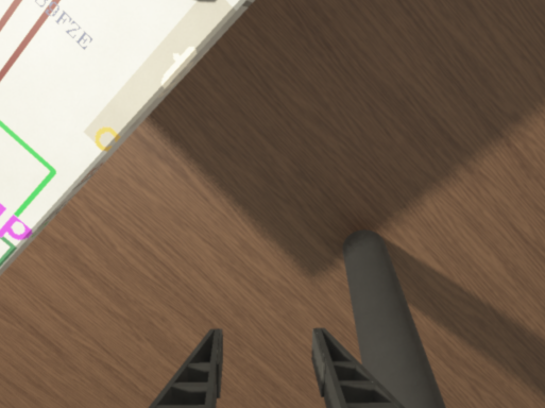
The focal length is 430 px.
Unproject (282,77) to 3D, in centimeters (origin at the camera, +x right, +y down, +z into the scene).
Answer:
(1.7, -23.8, 80.3)

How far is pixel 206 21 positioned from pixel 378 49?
0.649 meters

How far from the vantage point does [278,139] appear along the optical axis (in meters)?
0.850

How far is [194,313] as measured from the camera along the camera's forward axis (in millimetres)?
1028

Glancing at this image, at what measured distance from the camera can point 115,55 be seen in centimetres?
20.3

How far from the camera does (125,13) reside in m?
0.195

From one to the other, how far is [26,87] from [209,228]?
734 millimetres

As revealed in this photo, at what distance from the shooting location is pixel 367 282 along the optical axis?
0.744 metres

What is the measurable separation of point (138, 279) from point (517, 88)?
34.29 inches

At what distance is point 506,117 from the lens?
0.807 m

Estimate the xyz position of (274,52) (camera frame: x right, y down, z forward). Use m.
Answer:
(0.003, -0.279, 0.786)

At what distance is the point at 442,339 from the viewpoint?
100.7 cm

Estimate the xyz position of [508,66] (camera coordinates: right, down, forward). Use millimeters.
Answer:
(416, -244, 772)

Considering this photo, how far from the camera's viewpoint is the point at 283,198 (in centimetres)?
89.8

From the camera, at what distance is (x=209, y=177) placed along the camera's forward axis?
89.1 centimetres

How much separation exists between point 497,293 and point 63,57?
3.220ft
